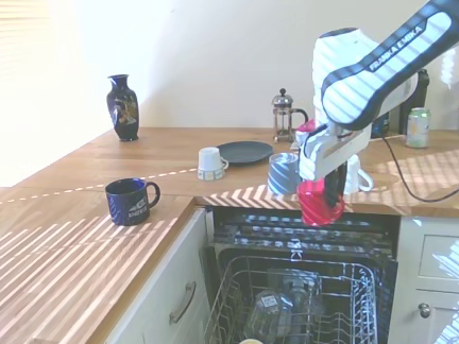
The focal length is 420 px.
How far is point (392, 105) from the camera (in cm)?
66.1
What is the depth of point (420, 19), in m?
0.521
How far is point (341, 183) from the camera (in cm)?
86.8
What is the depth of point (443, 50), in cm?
52.9
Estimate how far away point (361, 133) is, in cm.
84.9
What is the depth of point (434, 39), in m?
0.519
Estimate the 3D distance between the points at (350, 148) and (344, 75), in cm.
25.0
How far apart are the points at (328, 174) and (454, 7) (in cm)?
40.7
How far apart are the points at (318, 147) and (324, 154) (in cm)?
3.3
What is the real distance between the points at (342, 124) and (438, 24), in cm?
18.5
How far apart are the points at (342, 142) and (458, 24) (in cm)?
33.8
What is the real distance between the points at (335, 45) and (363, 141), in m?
0.243
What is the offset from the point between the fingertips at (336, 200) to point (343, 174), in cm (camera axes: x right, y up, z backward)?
0.6, 5.4, 3.2
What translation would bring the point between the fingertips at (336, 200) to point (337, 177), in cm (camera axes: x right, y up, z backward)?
-1.0, 4.7, 4.6
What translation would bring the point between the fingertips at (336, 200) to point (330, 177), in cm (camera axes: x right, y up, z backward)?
-2.3, 4.7, 4.4
